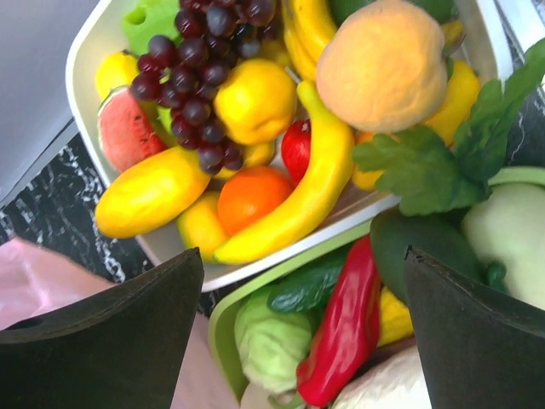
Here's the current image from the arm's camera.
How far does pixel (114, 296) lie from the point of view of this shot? 9.8 centimetres.
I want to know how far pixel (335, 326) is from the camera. 26.8 centimetres.
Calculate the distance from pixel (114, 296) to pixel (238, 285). 30.8 centimetres.
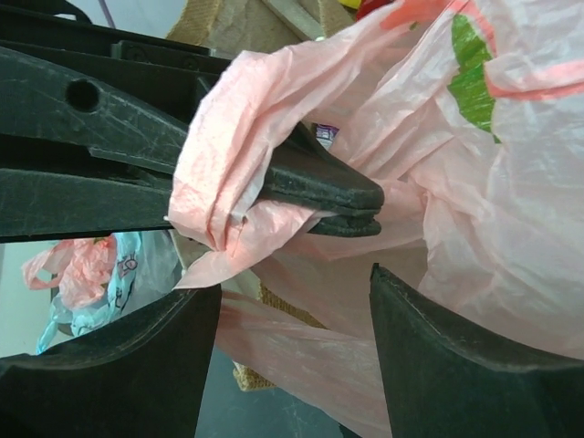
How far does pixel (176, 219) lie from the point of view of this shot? 10.5 centimetres.
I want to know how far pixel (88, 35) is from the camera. 13.3 centimetres.
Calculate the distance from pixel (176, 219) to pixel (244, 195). 2.0 centimetres.
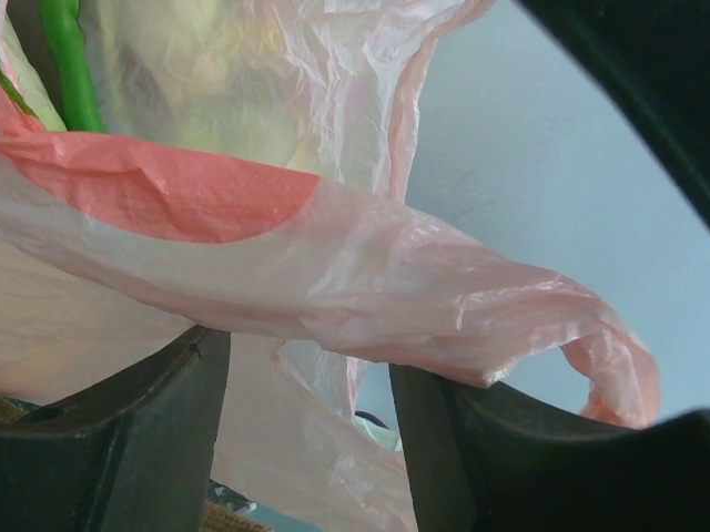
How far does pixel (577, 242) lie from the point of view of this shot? 60.5 centimetres.
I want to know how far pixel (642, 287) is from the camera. 59.2 centimetres.
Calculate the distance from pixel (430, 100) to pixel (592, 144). 19.5 centimetres.
